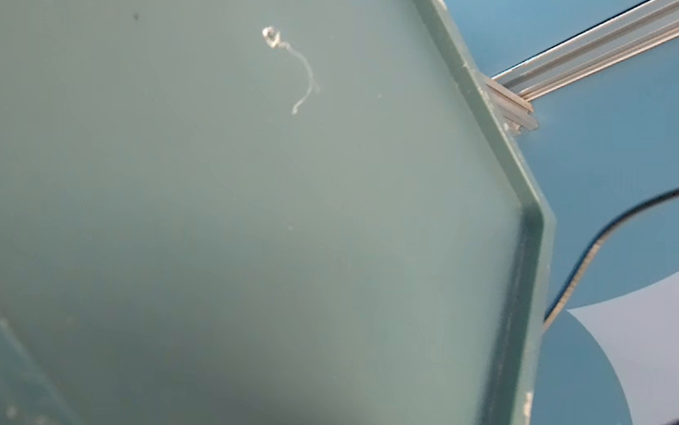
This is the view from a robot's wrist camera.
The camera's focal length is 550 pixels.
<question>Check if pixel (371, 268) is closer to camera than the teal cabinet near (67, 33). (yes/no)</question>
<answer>No.</answer>
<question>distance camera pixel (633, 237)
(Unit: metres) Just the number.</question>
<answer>0.729</answer>
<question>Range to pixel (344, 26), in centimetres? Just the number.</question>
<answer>13.6</answer>
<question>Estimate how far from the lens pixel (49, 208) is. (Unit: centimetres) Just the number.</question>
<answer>6.2</answer>
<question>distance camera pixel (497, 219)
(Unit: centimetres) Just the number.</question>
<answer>18.9</answer>
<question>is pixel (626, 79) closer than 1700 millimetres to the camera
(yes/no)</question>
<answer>Yes.</answer>
